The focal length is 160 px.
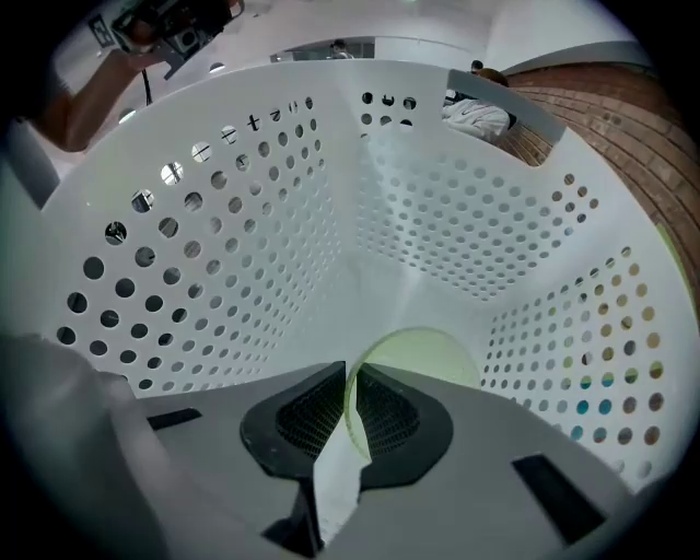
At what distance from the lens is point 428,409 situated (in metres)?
0.055

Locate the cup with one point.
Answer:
(422, 356)

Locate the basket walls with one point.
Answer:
(218, 218)
